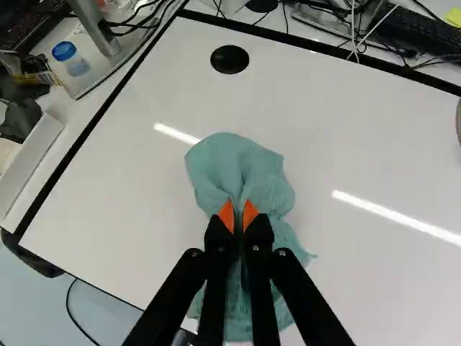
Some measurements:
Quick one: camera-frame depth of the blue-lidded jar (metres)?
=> 0.408
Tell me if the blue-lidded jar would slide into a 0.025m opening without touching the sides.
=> no
